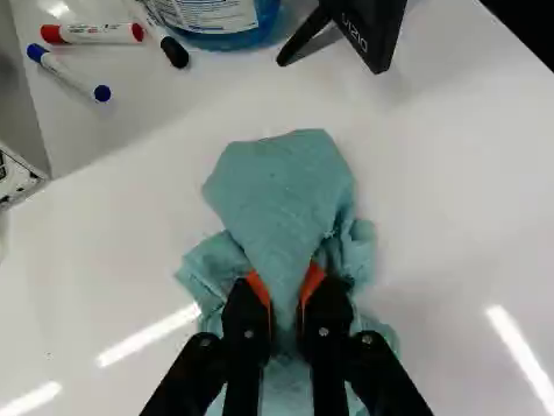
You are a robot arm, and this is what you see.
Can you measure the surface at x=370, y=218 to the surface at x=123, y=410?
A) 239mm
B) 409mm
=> A)
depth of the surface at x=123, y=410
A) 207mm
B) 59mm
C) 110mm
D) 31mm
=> A)
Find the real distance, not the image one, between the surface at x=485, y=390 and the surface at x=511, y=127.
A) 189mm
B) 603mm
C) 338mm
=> A)
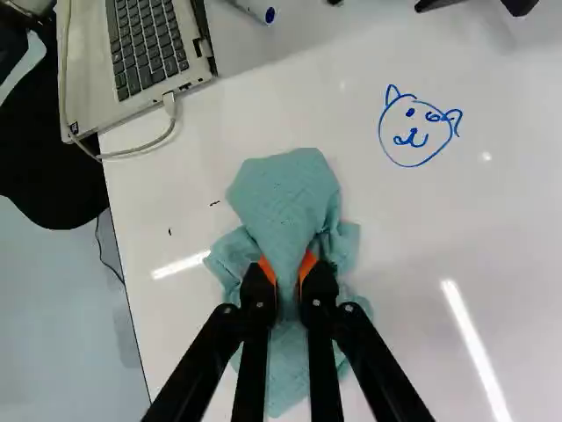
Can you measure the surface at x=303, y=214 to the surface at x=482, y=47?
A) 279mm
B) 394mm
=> A)
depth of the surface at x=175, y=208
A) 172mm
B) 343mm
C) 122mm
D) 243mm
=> D)
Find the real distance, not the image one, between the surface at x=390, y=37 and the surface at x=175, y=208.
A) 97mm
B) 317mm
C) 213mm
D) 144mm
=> B)
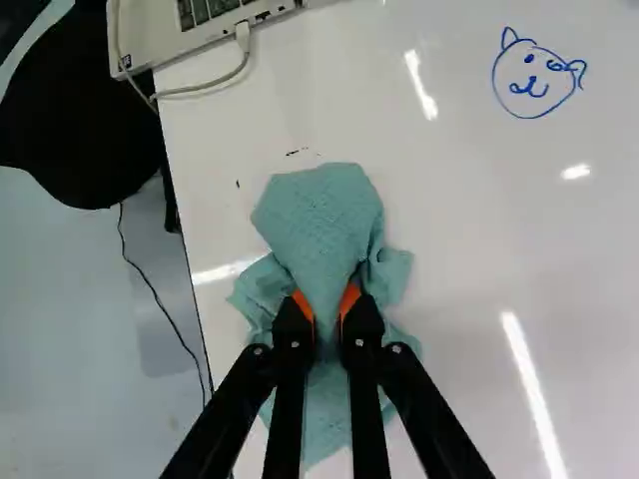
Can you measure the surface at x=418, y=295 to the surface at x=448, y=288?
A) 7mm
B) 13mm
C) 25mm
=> C)
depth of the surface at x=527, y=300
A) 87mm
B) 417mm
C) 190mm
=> C)
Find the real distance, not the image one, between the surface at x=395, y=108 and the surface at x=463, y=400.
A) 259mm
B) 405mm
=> A)
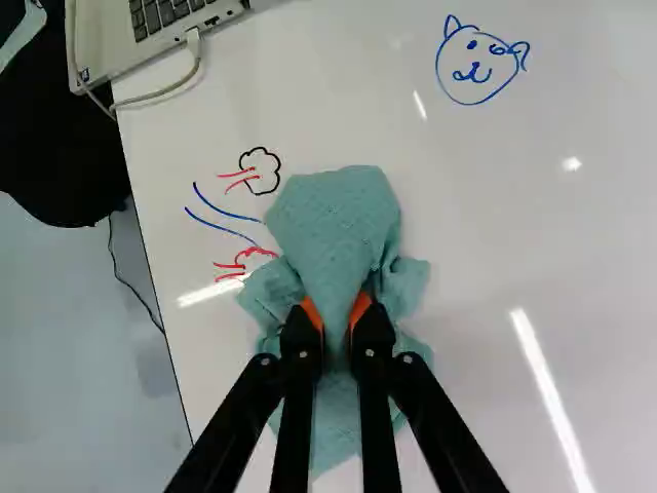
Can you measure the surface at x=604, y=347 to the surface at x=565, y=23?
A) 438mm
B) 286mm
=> B)
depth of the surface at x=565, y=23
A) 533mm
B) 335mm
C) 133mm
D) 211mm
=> D)
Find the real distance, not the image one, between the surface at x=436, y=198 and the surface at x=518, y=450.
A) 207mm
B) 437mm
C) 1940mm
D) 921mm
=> A)
